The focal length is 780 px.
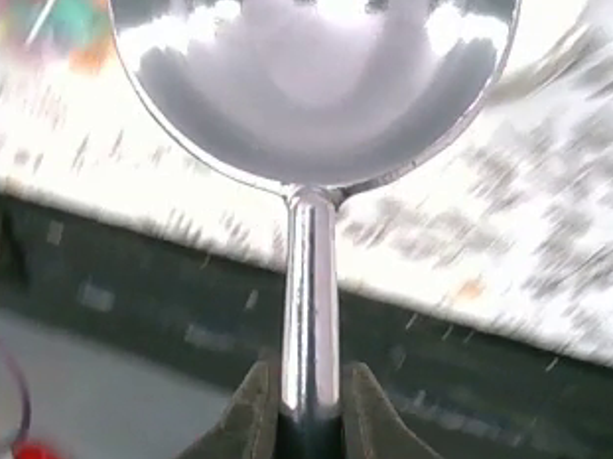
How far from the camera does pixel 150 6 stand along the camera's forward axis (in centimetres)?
13.4

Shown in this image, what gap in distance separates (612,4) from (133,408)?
466 millimetres

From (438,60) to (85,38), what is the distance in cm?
28.7

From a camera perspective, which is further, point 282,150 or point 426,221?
point 426,221

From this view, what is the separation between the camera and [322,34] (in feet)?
0.433

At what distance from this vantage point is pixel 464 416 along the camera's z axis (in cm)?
42.7

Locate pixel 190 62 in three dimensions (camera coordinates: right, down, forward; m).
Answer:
(-0.020, -0.029, 0.135)

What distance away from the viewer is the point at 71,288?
54.0 cm

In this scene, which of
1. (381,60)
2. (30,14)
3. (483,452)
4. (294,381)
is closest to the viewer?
(294,381)

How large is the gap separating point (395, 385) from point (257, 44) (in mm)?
335

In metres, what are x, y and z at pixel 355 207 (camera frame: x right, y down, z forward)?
(0.024, -0.010, 0.377)

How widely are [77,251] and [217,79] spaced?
403 millimetres

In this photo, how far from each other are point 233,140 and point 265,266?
0.301 m

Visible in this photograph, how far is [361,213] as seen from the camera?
376 millimetres

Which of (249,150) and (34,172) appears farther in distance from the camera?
(34,172)

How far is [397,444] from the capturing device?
0.327 feet

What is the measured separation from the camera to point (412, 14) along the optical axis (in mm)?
134

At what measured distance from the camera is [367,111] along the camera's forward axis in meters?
0.134

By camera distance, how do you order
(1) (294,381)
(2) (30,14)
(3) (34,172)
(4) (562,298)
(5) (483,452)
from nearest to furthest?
(1) (294,381) < (4) (562,298) < (2) (30,14) < (5) (483,452) < (3) (34,172)

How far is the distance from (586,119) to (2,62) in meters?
0.311

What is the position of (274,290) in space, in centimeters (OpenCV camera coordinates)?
(-1.8, 3.5, 44.3)

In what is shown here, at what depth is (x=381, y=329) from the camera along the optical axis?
1.380ft

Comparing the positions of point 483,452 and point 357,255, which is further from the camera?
point 483,452
